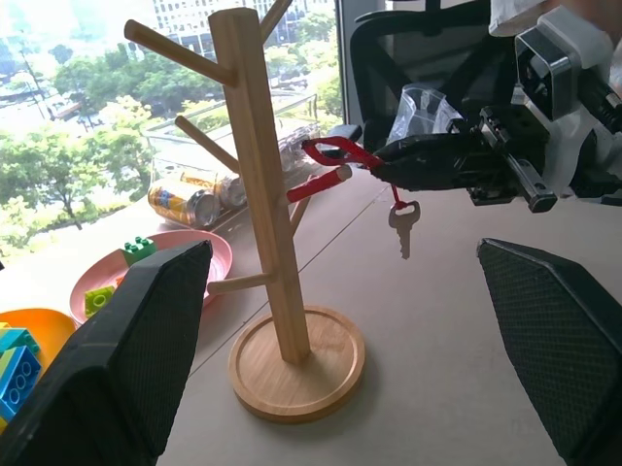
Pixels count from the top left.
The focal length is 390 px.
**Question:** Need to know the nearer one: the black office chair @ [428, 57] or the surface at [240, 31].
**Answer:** The surface at [240, 31]

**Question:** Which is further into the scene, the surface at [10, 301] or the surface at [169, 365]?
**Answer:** The surface at [10, 301]

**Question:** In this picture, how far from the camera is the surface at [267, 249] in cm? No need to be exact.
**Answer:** Approximately 30 cm

